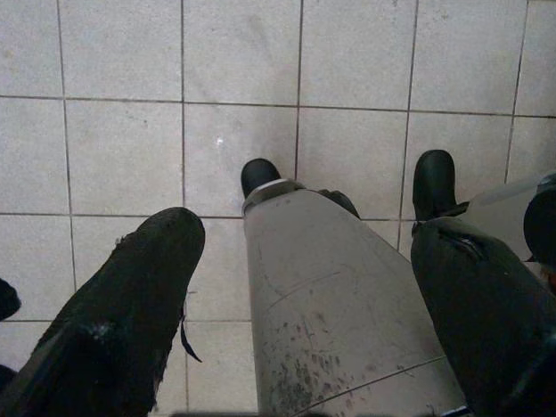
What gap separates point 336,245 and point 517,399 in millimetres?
93

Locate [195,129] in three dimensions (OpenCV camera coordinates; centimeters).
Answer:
(-13.8, -13.2, 60.7)

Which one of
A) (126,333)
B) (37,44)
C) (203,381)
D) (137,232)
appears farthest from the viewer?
(203,381)

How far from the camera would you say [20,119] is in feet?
1.91

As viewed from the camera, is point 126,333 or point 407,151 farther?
point 407,151

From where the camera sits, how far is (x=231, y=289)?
2.151 ft

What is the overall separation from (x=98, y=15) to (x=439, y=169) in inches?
24.07

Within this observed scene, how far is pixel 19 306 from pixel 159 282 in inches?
28.91

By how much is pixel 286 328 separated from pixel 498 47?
684 millimetres

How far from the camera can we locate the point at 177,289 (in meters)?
0.09

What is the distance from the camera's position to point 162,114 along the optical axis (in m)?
0.60

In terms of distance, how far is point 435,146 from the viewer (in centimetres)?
63.2

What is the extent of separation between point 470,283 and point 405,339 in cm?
3.4

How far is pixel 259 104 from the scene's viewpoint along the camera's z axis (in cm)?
59.8

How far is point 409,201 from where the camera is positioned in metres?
0.65

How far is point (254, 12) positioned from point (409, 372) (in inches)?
23.75

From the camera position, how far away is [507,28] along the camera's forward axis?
0.60 metres

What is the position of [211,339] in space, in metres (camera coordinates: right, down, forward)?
(-0.123, 0.243, 0.670)

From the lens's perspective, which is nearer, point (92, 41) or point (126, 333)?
point (126, 333)

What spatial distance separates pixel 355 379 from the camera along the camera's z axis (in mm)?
94

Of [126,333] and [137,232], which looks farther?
[137,232]

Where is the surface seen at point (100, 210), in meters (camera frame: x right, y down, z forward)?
(-0.304, 0.004, 0.619)

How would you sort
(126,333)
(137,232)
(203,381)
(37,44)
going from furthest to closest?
(203,381) → (37,44) → (137,232) → (126,333)
